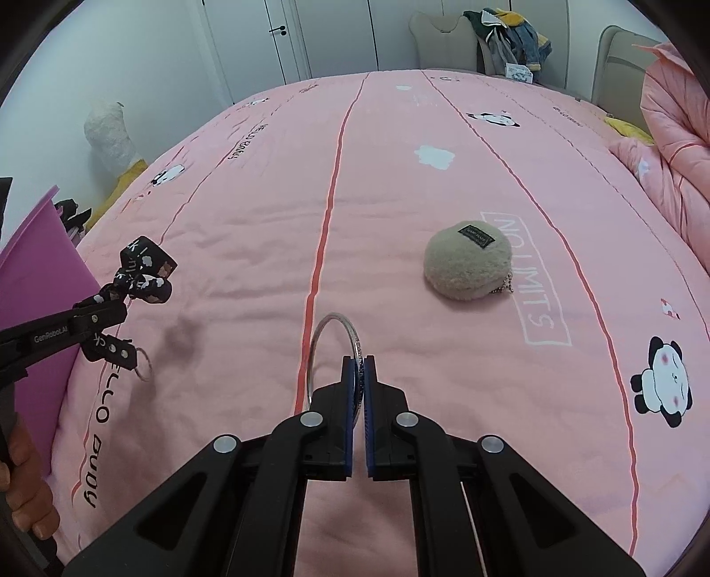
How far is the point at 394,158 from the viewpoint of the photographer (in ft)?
1.146

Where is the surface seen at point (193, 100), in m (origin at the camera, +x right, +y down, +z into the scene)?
(-1.581, -1.957, 1.733)

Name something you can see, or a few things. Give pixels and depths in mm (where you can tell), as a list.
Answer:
- metal ring (333, 350)
- small key ring (143, 363)
- purple bin (40, 284)
- bedspread (399, 187): 302 mm
- strap (144, 270): 154 mm
- plush pouch (467, 262): 176 mm

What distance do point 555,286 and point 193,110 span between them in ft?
9.898

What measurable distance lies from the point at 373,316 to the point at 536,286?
0.470ft

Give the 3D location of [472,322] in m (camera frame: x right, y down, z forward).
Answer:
(0.084, 0.014, 0.186)

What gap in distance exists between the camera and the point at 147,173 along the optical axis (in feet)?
1.814

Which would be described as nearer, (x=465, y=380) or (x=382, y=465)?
(x=382, y=465)

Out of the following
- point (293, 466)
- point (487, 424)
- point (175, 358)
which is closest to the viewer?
point (293, 466)

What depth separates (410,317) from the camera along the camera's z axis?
0.196 m

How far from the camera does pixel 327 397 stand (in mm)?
95

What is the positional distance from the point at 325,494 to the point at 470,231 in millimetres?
203

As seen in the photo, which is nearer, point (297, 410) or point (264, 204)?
point (297, 410)

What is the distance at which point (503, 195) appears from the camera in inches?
10.86

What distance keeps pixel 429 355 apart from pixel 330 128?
485 mm

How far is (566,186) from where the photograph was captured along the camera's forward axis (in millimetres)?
287

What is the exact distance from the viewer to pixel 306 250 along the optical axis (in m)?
0.254

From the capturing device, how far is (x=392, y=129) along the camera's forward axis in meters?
0.426
